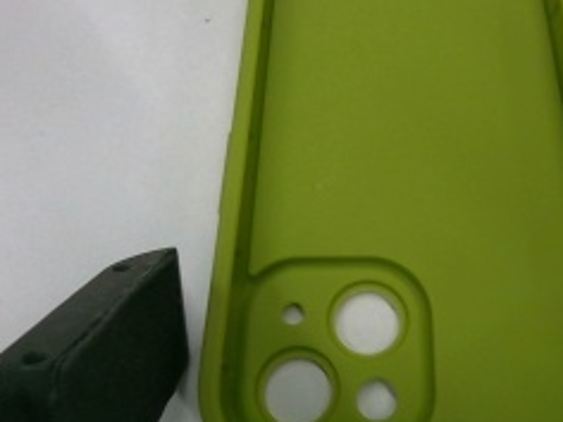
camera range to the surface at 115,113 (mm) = 132
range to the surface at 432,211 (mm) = 105
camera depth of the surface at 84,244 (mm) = 119
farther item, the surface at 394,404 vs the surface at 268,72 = surface at 268,72
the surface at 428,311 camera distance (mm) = 97
